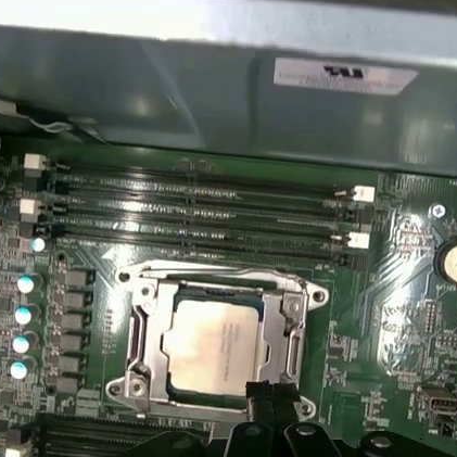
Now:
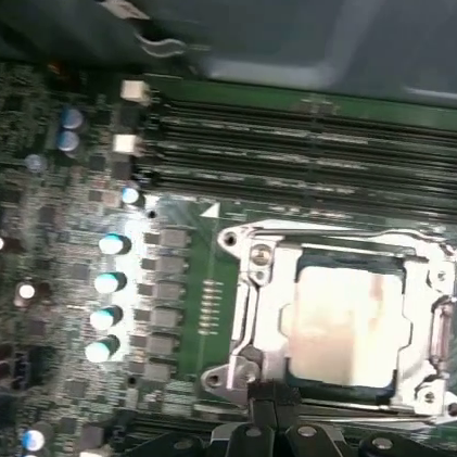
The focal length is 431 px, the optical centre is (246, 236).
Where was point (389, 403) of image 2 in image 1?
hidden
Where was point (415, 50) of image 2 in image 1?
[248, 135]
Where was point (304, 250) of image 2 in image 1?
[182, 286]
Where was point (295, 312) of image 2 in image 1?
[175, 336]
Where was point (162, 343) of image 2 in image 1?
[70, 362]
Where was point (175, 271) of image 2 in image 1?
[78, 304]
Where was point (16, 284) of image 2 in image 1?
out of view
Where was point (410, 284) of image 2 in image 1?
[268, 314]
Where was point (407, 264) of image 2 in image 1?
[265, 297]
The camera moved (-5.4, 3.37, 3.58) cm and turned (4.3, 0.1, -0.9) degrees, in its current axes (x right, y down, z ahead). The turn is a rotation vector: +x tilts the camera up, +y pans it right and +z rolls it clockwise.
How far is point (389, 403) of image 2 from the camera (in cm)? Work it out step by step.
In image 1: hidden, so can't triangulate
Depth ≈ 16.4 cm
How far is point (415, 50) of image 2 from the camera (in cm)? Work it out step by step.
In image 1: (248, 135)
Lens distortion: small
Without the rotation = (248, 135) rotated by (-4.3, -0.1, 0.9) degrees = (249, 169)
Shift in x = 249 - 415 = -166 px
Pixels from centre = 249 - 246 = 3 px
Depth = (focal length · move right - pixels from centre · move ahead) / shift = (431 · (-5.4) - 3 · 3.58) / (-166) = (-2327.4 - 10.74) / (-166) = -2338.14 / (-166) = 14.1 cm
